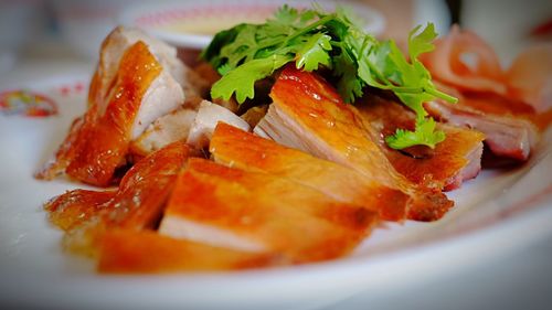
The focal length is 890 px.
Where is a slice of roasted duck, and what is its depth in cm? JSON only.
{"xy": [261, 214], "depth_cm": 24.2}
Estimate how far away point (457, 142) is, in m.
0.304
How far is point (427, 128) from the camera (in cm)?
30.0
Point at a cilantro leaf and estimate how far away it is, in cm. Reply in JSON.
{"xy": [246, 77], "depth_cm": 29.4}
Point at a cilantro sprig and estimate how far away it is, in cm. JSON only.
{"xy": [332, 54], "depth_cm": 30.8}
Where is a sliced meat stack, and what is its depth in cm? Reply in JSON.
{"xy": [338, 137], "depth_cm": 28.1}
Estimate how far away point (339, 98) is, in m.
0.300
